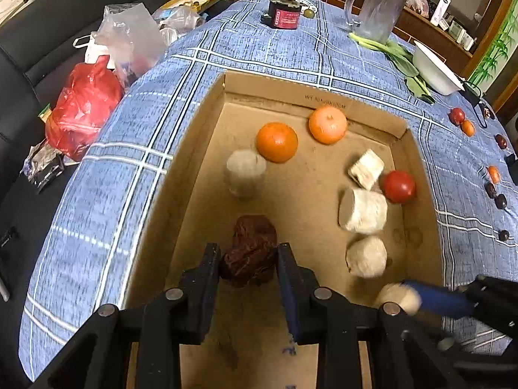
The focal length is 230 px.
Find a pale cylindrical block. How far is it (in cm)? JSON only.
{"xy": [246, 166], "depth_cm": 14.8}
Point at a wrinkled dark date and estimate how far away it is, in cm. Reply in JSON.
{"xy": [250, 261], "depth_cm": 11.0}
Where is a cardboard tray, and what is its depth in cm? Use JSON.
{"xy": [240, 377], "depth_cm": 10.9}
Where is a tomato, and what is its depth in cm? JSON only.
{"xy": [398, 184], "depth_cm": 17.5}
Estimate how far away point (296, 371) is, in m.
0.114
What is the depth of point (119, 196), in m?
0.159
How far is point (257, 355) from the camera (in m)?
0.118
